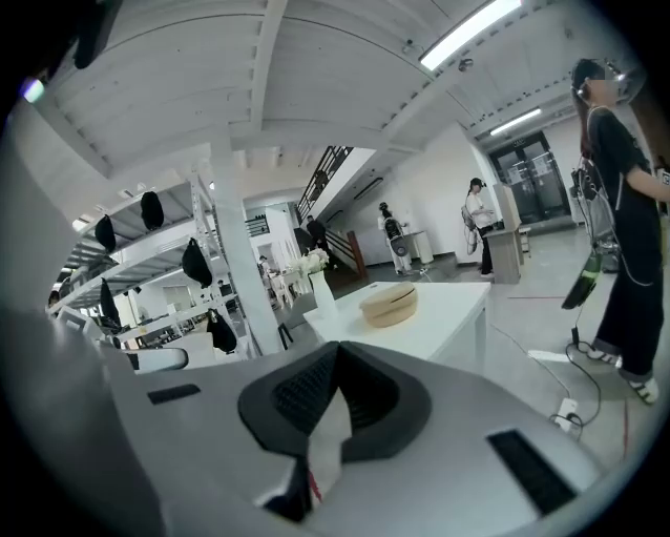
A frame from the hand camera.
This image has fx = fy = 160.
Operator: Depth-wise, pixel (307,144) or pixel (362,141): which comes first?
Robot: pixel (307,144)
Operator: Depth-wise, pixel (360,192) or pixel (416,246): which comes first?
Robot: pixel (416,246)
Operator: Depth-wise, pixel (328,336) or pixel (454,235): which comes first?
Robot: pixel (328,336)
Operator: What distance is pixel (472,349) from the camera at?
Robot: 47 centimetres
Operator: Report the point-to-point distance between pixel (454,235) and pixel (362,141).
Robot: 254 centimetres
